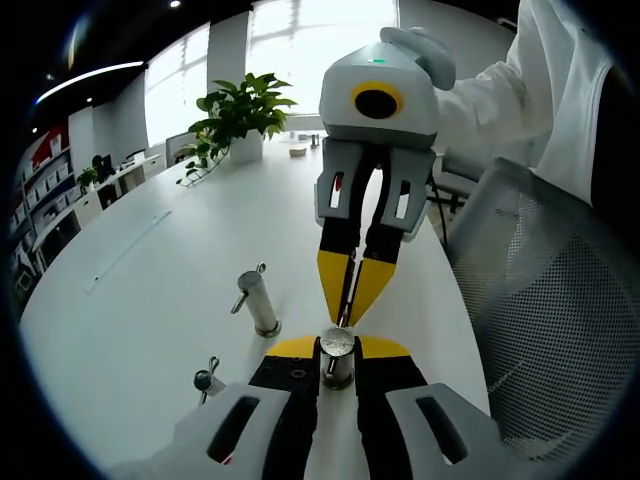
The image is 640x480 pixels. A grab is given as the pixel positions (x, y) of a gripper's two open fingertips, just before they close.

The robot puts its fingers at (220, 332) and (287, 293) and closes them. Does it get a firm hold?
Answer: Yes

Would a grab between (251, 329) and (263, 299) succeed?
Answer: No

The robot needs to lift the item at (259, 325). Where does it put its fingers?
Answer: [[224, 311], [295, 307]]

